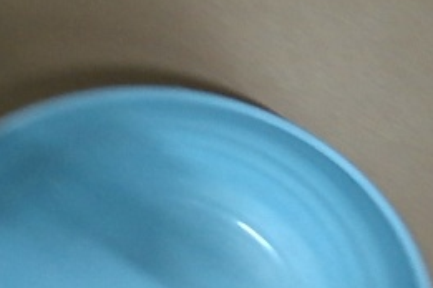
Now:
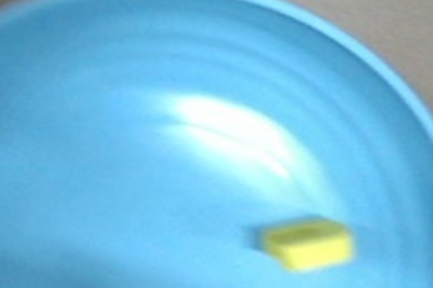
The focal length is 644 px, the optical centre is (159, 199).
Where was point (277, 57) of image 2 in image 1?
[325, 195]
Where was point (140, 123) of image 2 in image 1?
[192, 205]
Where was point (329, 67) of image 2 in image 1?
[363, 219]
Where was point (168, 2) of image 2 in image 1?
[255, 125]
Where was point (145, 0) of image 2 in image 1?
[237, 117]
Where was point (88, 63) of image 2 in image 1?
[170, 144]
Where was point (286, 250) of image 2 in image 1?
out of view
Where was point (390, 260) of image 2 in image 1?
out of view
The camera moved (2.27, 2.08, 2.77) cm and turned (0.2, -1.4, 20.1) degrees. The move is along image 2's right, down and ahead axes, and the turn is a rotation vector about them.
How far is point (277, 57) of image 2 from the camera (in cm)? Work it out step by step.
Same point in image 1: (325, 195)
Lens distortion: small
Corrected for the turn = (325, 195) rotated by (-0.2, 1.4, -20.1) degrees = (330, 137)
Parallax in y = 137 - 57 = 80 px
Pixels from centre = 137 - 199 = -62 px
Depth = (focal length · move down - pixels from centre · move ahead) / parallax = (644 · 2.08 - (-62) · 2.77) / 80 = (1339.52 - (-171.74)) / 80 = 1511.26 / 80 = 18.9 cm
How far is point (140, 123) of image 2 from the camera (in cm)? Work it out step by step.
Same point in image 1: (192, 205)
Lens distortion: small
Corrected for the turn = (192, 205) rotated by (-0.2, 1.4, -20.1) degrees = (208, 193)
Parallax in y = 193 - 123 = 70 px
Pixels from centre = 193 - 199 = -6 px
Depth = (focal length · move down - pixels from centre · move ahead) / parallax = (644 · 2.08 - (-6) · 2.77) / 70 = (1339.52 - (-16.62)) / 70 = 1356.14 / 70 = 19.4 cm
